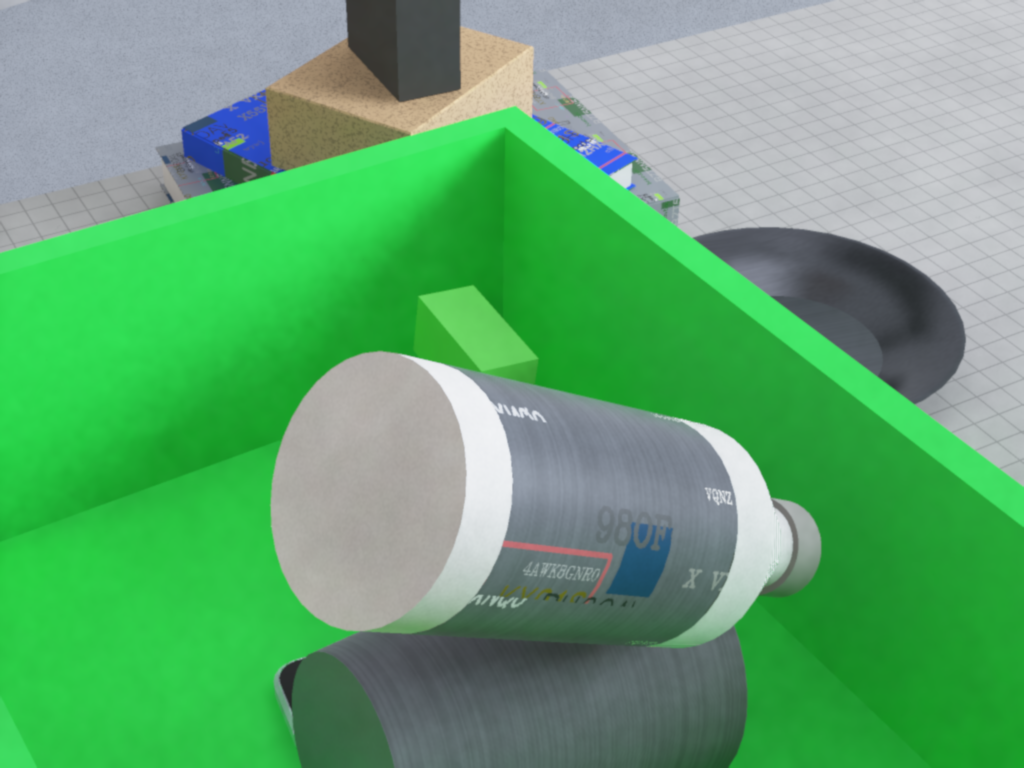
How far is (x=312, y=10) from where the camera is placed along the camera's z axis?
322.0 centimetres

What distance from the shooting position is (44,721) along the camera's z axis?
566 millimetres

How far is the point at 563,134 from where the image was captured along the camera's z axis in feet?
2.72

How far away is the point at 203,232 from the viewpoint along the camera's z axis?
24.18 inches

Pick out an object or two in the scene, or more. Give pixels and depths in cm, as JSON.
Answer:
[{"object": "bottle", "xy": [522, 513], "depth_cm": 36.8}]

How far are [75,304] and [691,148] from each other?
1.341ft

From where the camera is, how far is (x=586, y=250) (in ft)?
2.11

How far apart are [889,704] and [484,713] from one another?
17.8 centimetres

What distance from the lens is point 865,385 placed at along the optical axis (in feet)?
1.74

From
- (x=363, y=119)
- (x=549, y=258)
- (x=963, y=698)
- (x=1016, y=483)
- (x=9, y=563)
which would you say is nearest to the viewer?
(x=1016, y=483)

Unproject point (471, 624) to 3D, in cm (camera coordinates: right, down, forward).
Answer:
(-0.9, 5.6, 38.0)

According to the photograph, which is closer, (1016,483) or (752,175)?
(1016,483)

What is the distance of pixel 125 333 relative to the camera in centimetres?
61.9

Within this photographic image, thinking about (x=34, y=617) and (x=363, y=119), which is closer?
(x=34, y=617)

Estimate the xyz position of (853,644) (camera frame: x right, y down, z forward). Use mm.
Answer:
(119, 91, 572)

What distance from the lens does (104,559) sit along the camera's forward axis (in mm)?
631

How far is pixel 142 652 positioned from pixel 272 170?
286 millimetres

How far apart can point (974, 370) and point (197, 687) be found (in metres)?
0.38
